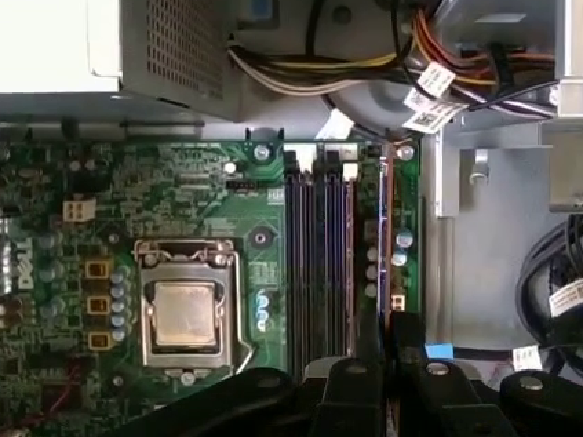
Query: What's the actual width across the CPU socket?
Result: Around 49 mm
